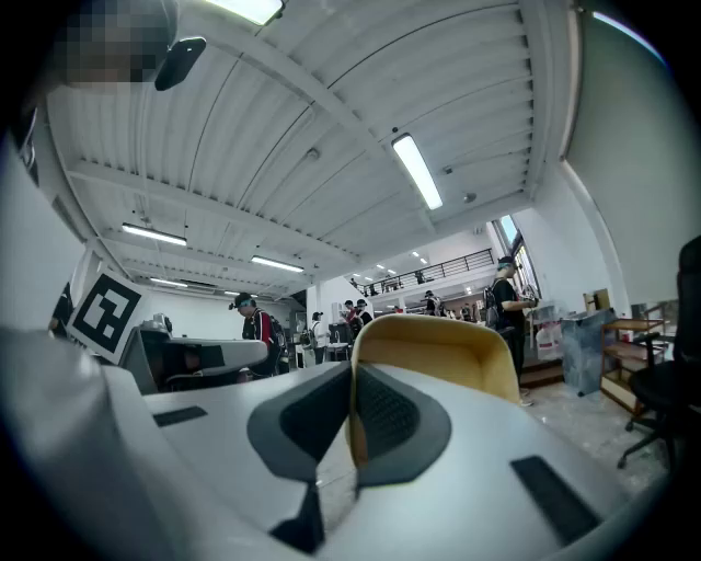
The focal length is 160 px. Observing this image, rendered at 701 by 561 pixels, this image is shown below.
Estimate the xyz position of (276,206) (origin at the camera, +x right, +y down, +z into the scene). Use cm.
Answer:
(-107.8, -103.7, 211.9)

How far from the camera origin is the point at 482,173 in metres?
1.702

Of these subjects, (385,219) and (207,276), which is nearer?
(385,219)

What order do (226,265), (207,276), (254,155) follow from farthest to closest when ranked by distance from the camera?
1. (207,276)
2. (226,265)
3. (254,155)

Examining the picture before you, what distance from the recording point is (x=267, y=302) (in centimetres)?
541.9

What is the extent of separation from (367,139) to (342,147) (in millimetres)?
277

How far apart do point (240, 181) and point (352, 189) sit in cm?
139.9

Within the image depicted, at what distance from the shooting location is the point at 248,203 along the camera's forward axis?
1938 millimetres

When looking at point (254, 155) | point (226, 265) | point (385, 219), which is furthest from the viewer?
point (226, 265)

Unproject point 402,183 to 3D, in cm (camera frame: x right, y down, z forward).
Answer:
(63.0, -121.2, 187.2)

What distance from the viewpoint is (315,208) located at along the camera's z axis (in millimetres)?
2287

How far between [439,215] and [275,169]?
2648mm

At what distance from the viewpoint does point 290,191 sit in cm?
190.4

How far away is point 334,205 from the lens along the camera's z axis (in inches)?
89.14

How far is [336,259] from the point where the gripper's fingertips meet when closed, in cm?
397.2

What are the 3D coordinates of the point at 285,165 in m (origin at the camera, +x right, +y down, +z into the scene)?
(-0.740, -1.251, 1.540)

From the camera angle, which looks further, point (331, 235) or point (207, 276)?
point (207, 276)

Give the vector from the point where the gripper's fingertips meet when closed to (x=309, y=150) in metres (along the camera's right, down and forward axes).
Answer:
(-0.433, -1.371, 1.306)

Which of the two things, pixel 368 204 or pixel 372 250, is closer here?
pixel 368 204

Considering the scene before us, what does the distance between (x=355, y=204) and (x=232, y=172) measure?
5.396ft

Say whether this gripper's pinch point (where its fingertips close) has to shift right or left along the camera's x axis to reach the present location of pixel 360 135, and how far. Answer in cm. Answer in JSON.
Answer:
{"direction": "right", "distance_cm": 8.5}

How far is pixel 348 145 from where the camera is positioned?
141.0 centimetres

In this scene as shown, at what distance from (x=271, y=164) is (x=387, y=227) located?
2130 mm

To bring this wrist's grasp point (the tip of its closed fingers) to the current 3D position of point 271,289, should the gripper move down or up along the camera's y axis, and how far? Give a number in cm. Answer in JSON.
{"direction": "down", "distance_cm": 28.4}

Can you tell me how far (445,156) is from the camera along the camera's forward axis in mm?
1524

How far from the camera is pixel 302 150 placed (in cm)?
140.2

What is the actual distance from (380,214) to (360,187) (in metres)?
0.667
